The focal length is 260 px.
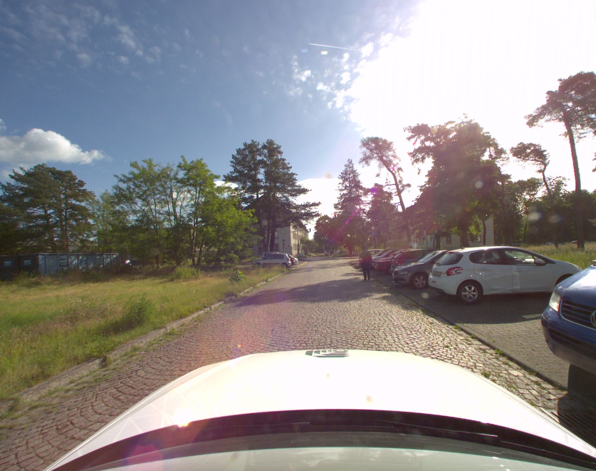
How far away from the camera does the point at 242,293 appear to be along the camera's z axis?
10.6 meters

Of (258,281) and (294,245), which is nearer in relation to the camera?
(258,281)

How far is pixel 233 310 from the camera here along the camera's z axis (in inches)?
293

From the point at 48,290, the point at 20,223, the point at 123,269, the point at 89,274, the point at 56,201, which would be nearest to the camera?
the point at 48,290

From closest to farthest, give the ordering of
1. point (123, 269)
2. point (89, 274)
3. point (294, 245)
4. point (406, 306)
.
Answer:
point (406, 306)
point (89, 274)
point (123, 269)
point (294, 245)

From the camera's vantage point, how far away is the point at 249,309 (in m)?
7.41

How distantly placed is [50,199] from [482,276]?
77530mm

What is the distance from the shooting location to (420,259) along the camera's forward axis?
398 inches

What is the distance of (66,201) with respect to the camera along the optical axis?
57626 mm

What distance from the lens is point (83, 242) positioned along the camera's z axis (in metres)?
49.5

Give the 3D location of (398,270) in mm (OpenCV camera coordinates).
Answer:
(4005, 1356, 10023)

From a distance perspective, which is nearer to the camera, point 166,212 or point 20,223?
point 166,212

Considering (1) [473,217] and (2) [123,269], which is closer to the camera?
(2) [123,269]

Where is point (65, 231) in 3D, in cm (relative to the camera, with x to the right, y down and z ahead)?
(-4218, -67, 5287)

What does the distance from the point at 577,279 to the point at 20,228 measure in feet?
221

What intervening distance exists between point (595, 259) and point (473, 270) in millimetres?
3977

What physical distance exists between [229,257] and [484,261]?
20766 mm

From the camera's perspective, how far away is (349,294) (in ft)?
28.5

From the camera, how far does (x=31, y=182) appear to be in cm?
5006

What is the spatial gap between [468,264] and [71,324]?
30.2 feet

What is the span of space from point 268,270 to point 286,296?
12.4 metres

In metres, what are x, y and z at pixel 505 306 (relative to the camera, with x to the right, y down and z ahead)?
(5.10, 1.71, 5.89)

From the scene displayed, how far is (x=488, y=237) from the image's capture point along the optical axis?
222 feet
